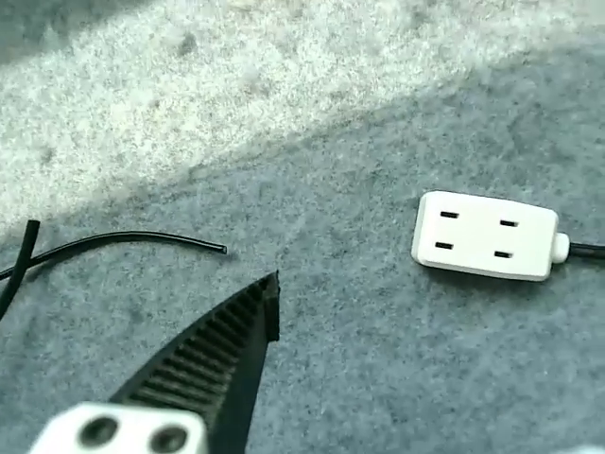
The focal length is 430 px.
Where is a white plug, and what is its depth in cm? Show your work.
Location: (503, 238)
Endpoints: (416, 224), (568, 249)
Apparent span = sqrt((568 - 416)^2 + (249 - 224)^2) = 154 px
Physical span ≈ 5.9 cm
Distance = focal length * physical span / apparent span = 430 * 5.9 / 154 = 16.5 cm
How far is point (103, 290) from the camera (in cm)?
20.4
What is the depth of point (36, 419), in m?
0.21
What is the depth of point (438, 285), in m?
0.18
